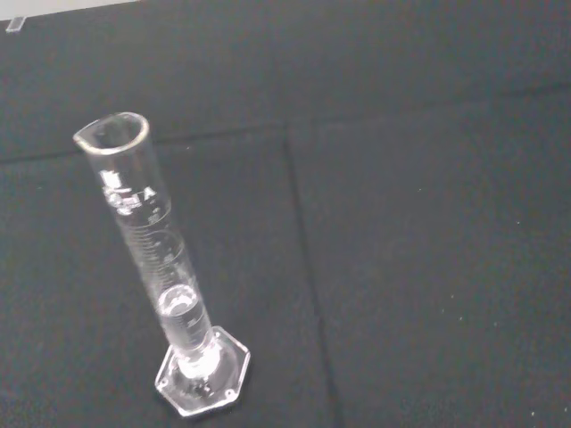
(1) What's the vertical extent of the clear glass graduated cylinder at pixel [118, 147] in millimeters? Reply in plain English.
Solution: The clear glass graduated cylinder at pixel [118, 147] rises 198 mm from the table.
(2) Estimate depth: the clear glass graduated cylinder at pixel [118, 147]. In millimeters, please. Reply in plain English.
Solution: The range from the camera to the clear glass graduated cylinder at pixel [118, 147] is 233 mm.
